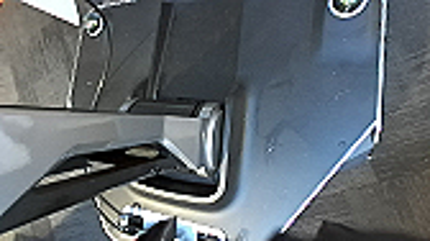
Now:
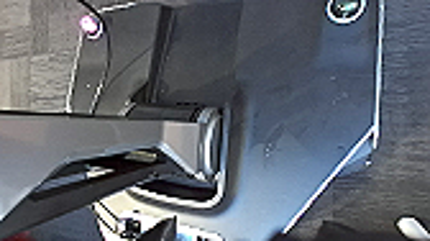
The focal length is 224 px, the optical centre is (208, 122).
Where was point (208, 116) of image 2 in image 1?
[210, 111]
